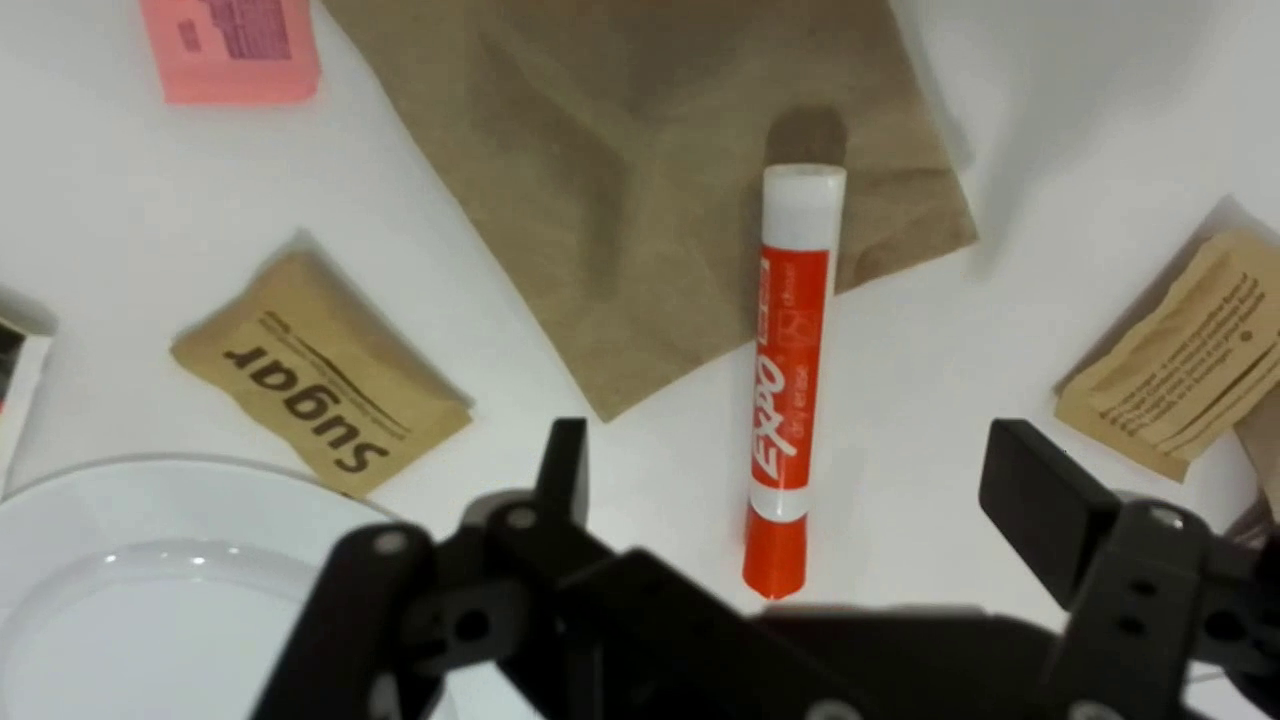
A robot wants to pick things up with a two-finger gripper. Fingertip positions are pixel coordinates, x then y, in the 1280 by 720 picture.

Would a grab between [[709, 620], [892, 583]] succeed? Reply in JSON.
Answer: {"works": false, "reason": "misses"}

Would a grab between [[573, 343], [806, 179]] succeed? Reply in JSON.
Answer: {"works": false, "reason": "finger_hits_object"}

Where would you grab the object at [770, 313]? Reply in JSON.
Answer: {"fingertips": [[711, 396], [847, 390]]}

